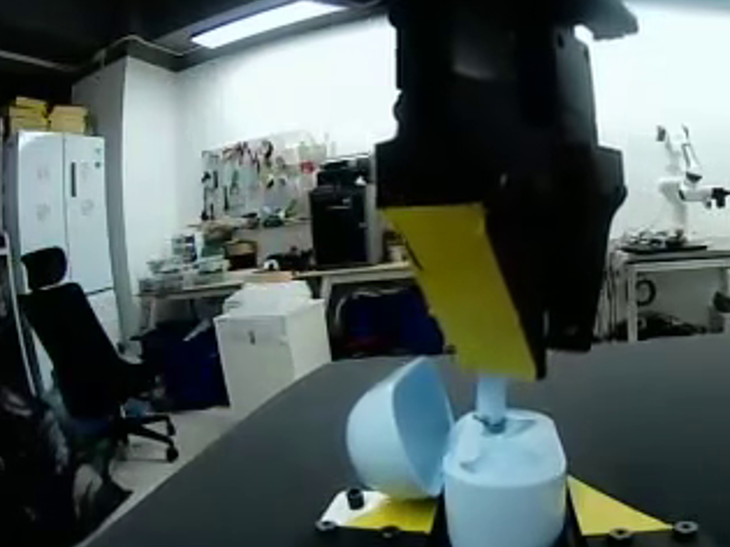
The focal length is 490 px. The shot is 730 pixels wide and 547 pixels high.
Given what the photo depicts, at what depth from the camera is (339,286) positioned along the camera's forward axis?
9.832 feet

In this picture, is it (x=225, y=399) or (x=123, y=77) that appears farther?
(x=123, y=77)

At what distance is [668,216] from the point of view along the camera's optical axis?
2554 mm

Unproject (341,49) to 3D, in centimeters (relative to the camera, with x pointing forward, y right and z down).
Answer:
(329.5, -25.2, -159.4)

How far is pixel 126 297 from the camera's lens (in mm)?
3323

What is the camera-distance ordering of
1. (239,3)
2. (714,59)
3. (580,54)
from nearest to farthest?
(580,54)
(714,59)
(239,3)

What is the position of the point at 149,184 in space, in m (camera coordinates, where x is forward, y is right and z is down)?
(3.570, -1.744, -0.690)

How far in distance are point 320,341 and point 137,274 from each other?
178.0 centimetres

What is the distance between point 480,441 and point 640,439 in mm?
314

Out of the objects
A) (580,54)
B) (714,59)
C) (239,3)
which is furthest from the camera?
(239,3)

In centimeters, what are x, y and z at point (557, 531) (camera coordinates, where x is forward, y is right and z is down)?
(8.5, 3.7, 5.4)

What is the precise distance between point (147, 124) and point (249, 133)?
90.2 cm

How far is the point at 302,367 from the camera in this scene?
2.302m

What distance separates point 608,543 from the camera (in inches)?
2.76

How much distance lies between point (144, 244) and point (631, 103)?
11.599ft

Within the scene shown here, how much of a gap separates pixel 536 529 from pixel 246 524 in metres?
0.282

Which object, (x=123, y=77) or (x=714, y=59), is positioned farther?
(x=123, y=77)

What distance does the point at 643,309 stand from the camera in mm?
2397

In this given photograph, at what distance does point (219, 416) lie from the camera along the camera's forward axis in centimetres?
277.9

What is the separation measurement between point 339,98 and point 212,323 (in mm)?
1739

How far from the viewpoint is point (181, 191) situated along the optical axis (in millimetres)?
3834

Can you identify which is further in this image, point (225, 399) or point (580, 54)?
point (225, 399)

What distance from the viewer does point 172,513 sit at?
330 mm
